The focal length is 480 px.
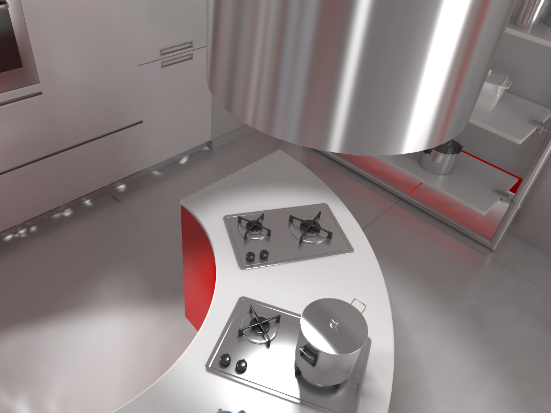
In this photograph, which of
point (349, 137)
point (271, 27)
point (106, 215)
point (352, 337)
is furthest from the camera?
point (106, 215)

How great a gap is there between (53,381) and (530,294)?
2.73m

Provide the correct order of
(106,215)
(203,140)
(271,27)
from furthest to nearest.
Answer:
(203,140), (106,215), (271,27)

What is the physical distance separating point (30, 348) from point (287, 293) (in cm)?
149

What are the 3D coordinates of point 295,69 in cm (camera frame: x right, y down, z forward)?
(4, -25, 85)

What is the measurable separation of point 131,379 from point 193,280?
59 centimetres

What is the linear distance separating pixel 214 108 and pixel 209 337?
8.04 feet

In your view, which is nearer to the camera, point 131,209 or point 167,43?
point 167,43

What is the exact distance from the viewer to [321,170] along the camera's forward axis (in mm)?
3761

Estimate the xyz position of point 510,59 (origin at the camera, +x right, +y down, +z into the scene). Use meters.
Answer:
(1.46, -0.91, 2.95)

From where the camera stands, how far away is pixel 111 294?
2.65m

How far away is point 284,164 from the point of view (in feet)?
7.35

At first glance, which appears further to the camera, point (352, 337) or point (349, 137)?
point (352, 337)

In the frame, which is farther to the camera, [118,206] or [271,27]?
[118,206]

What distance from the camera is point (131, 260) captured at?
9.39 feet

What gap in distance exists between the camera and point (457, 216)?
3483 millimetres

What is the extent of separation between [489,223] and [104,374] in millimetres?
2725

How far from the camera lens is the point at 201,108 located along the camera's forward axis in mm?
3524

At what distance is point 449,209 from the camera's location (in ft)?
11.6

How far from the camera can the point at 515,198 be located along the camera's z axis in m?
2.95

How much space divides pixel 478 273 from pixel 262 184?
174 cm

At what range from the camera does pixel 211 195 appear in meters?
2.01

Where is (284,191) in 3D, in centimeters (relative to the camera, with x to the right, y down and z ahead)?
(4, -6, 208)
